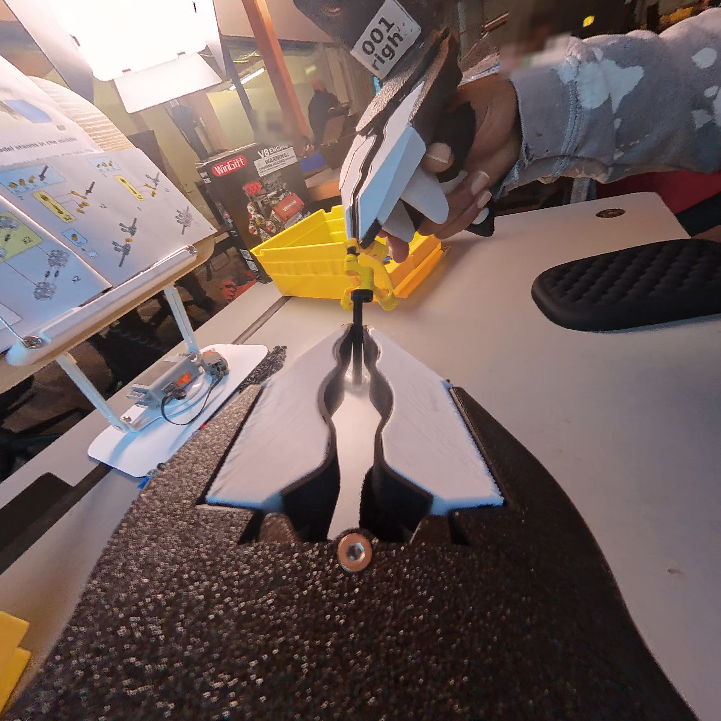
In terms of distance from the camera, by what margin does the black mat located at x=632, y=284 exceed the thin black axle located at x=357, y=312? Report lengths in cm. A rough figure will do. 15 centimetres.
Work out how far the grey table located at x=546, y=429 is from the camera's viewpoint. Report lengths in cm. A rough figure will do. 23 centimetres.
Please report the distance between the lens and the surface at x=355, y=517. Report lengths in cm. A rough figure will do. 22 centimetres.
